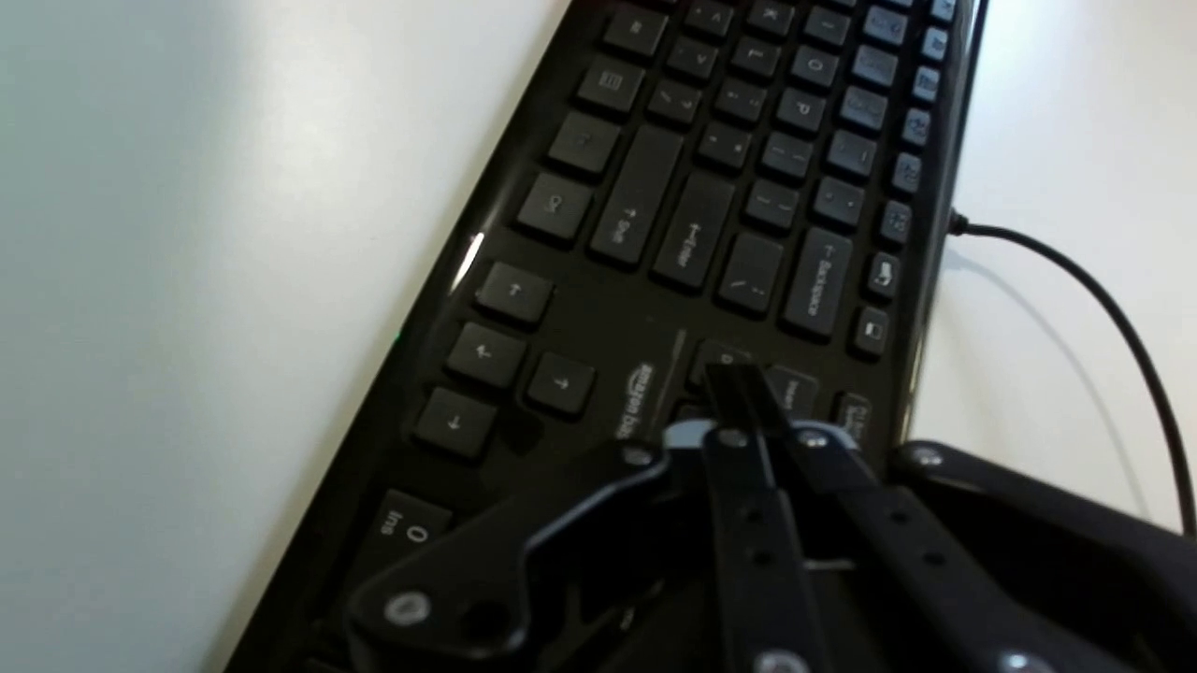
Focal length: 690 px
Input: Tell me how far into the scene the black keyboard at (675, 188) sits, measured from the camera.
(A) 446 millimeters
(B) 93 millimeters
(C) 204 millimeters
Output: (C)
